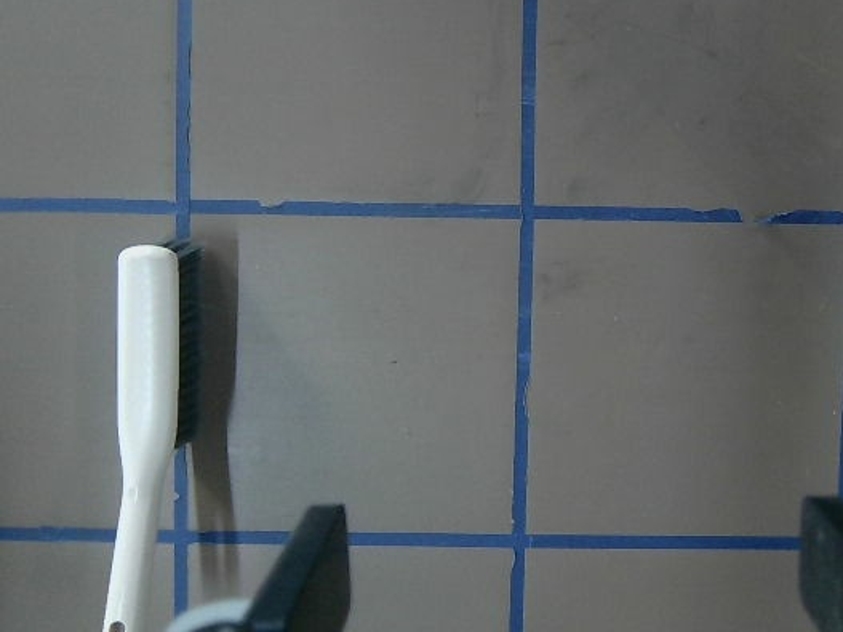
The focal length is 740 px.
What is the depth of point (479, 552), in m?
0.535
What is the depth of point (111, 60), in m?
0.514
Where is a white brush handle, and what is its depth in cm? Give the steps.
Location: (147, 268)
Edge pixels: (119, 438), (173, 440)
Apparent size = sqrt((173 - 119)^2 + (440 - 438)^2) = 54 px
Actual size: about 3.3 cm
Depth = focal length * actual size / apparent size = 740 * 3.3 / 54 = 45.2 cm
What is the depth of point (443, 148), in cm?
52.1
